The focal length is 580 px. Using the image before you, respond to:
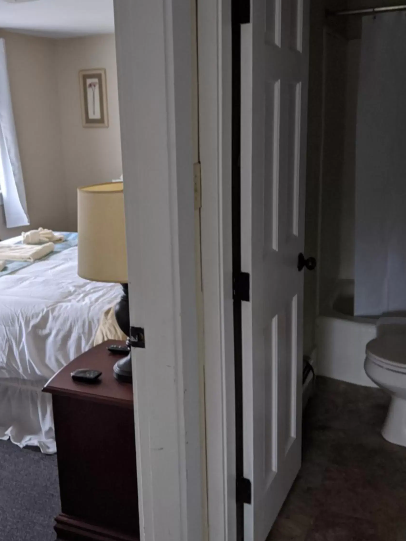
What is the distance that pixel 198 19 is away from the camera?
145 centimetres

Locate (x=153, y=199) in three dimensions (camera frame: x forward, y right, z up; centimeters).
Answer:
(143, -12, 18)

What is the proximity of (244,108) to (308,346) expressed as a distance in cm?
175

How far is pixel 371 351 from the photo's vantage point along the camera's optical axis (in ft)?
8.83

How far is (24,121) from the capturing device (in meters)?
5.21

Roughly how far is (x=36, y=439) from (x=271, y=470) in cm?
122

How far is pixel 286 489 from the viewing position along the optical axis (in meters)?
2.28

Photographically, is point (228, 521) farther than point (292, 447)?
No

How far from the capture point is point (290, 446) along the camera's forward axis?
7.45ft

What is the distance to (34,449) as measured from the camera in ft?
8.95

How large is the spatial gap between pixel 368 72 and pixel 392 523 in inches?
83.9

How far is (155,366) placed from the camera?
1.54 meters

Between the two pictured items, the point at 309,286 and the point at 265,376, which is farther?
the point at 309,286

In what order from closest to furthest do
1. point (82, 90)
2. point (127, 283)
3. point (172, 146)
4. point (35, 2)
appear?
point (172, 146)
point (127, 283)
point (35, 2)
point (82, 90)

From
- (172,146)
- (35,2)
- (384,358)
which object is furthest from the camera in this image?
(35,2)

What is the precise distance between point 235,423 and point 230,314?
0.38 m

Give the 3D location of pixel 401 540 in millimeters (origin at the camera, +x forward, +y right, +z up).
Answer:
(2083, 689, -941)

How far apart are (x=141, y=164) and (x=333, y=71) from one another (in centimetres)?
219

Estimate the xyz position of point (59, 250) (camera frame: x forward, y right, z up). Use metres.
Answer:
(3.88, -0.97, 0.14)

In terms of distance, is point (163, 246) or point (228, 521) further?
point (228, 521)

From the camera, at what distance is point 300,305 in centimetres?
224

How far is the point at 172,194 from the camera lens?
142cm

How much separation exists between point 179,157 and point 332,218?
2319mm
